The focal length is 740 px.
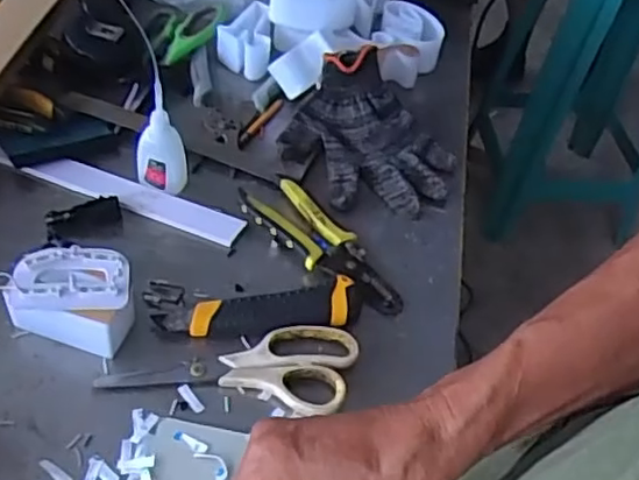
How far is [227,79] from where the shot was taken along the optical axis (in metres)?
0.808

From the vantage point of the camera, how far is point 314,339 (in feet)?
1.869

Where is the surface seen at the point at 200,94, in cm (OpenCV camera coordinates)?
(-12.2, -14.9, 75.7)

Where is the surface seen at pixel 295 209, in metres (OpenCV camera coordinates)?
(-0.022, -0.028, 0.671)

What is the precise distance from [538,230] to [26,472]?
4.844ft

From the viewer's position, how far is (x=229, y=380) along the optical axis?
0.536 meters

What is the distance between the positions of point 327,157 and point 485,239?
108.7cm

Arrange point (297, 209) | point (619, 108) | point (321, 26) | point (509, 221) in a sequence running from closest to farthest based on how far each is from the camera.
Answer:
point (297, 209) < point (321, 26) < point (509, 221) < point (619, 108)

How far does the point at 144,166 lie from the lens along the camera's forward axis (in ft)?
2.155

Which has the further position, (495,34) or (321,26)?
(495,34)

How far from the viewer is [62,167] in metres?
0.669

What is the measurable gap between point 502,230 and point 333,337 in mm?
1246

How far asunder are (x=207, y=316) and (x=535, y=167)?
1363mm

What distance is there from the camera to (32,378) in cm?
52.9

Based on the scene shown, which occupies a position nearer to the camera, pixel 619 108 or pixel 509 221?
pixel 509 221

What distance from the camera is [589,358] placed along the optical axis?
1.133ft

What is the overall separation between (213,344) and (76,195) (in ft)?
0.651

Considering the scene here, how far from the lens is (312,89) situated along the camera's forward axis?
2.481 ft

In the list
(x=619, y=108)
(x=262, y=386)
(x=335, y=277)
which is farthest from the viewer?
(x=619, y=108)

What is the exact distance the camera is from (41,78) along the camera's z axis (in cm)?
74.4

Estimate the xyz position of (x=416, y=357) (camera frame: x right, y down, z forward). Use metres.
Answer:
(0.075, 0.091, 0.571)

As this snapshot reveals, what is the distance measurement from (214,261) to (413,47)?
1.180ft

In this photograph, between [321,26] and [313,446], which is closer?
[313,446]
